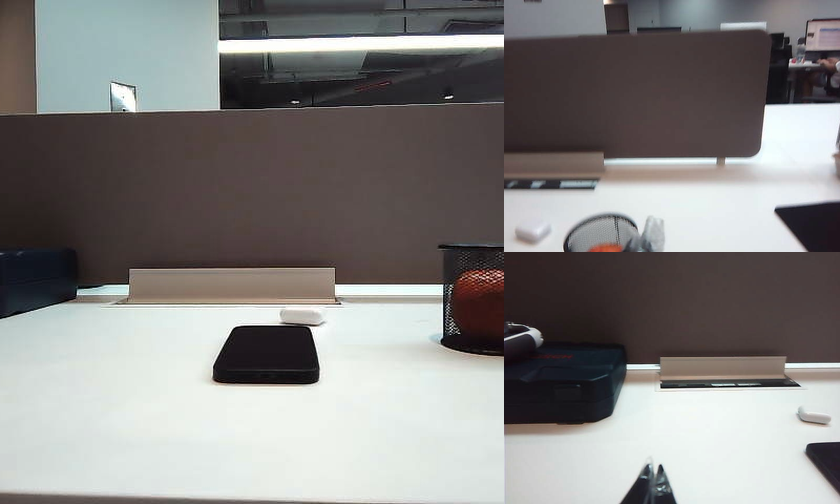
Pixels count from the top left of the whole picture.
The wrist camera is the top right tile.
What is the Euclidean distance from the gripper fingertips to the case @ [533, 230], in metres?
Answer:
About 0.45 metres straight-line.
